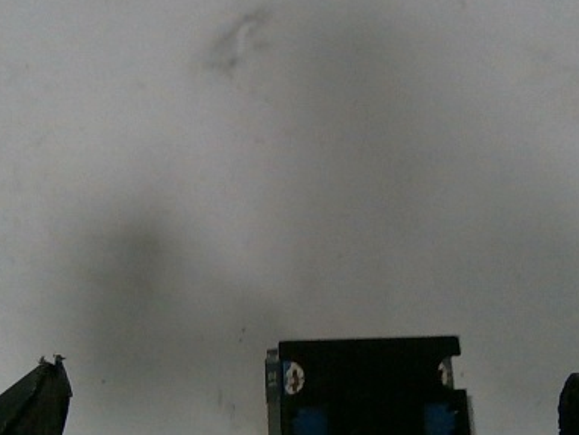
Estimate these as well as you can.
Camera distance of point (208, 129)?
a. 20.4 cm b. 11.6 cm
a
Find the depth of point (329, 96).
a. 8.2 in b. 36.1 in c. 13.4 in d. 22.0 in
a
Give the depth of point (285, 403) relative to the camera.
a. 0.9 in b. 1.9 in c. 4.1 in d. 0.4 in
c
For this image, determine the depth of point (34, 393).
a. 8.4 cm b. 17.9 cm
a
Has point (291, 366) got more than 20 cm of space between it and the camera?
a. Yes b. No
b
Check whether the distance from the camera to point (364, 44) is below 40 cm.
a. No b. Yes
b
